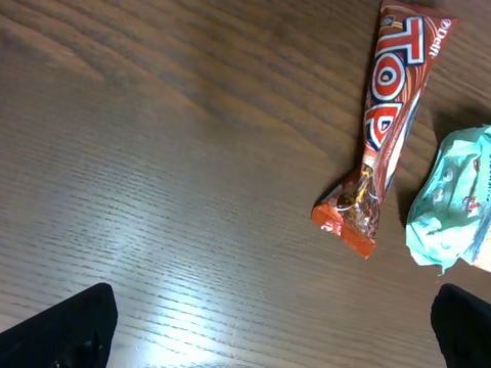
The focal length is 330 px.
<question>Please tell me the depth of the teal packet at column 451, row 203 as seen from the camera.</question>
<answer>roughly 9.7 inches</answer>
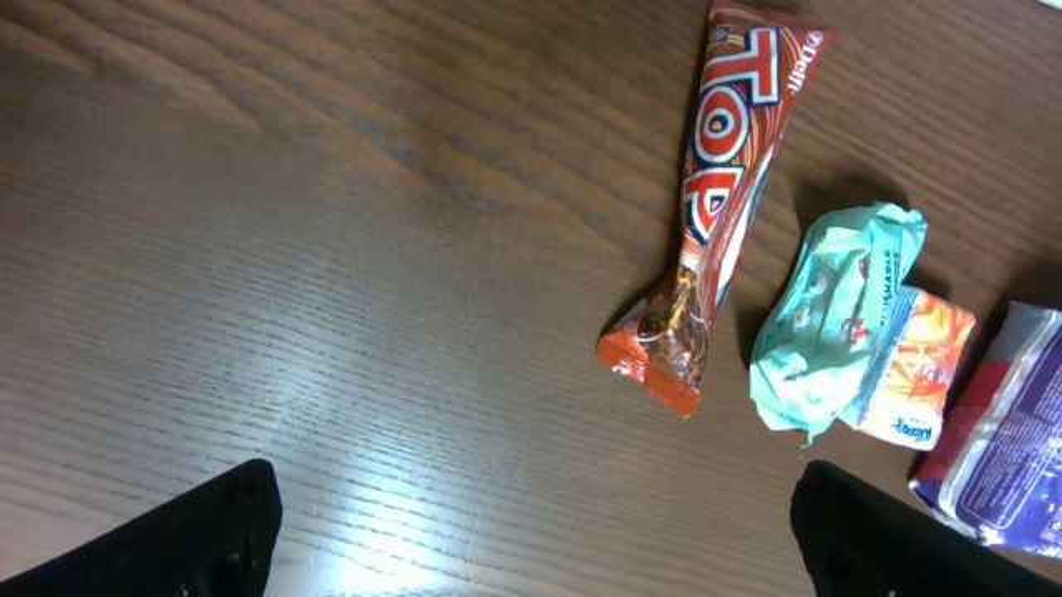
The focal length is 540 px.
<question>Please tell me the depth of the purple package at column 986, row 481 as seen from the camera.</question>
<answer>roughly 10.6 inches</answer>
